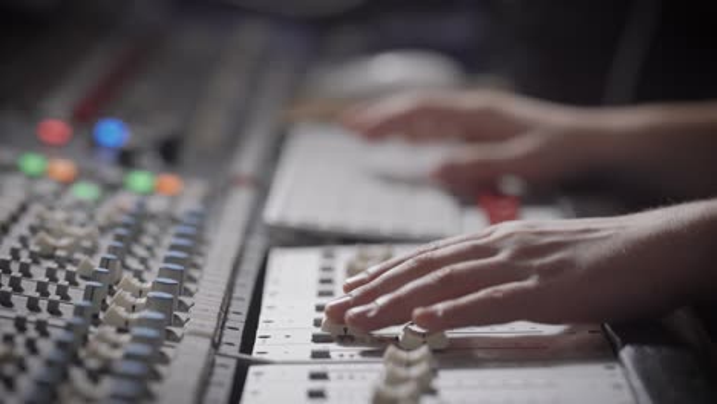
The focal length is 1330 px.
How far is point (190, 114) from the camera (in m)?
0.838
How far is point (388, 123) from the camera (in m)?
0.855
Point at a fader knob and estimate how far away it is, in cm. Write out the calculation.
Location: (409, 375)
Opposite edges: (383, 374), (434, 377)
Apparent span = √((434 - 383)² + (377 - 374)²) = 51 px
True span ≈ 2.2 cm
Distance from the camera = focal length × true span / apparent span = 1330 × 2.2 / 51 = 57.4 cm
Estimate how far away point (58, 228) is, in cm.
66.4
